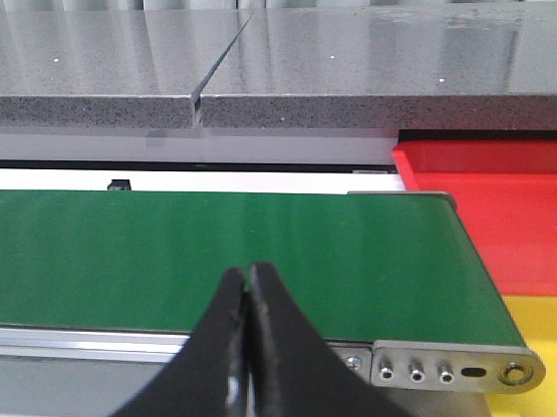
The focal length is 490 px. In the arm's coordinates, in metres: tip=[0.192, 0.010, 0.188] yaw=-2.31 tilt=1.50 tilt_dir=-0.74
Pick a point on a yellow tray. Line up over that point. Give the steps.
Yellow tray: at (540, 316)
Spot straight below the gripper: below the picture
Error right in the picture: about 0.185 m
Error up in the picture: about 0.168 m
Picture right, in the arm's axes = (cos(yaw), sin(yaw)) = (cos(-2.31), sin(-2.31)) = (-0.674, -0.739)
Picture up, in the arm's axes = (-sin(yaw), cos(yaw)) = (0.739, -0.674)
Move = error right * picture right + error up * picture up = 0.185 * (-0.674, -0.739) + 0.168 * (0.739, -0.674) = (-0.001, -0.250) m
Target = tip + move = (0.192, 0.010) + (-0.001, -0.250) = (0.191, -0.240) m
Length of the move = sqrt((-0.001)^2 + (-0.250)^2) = 0.250 m
Lined up to begin with (within 0.02 m)? 0.250 >= 0.02, so no
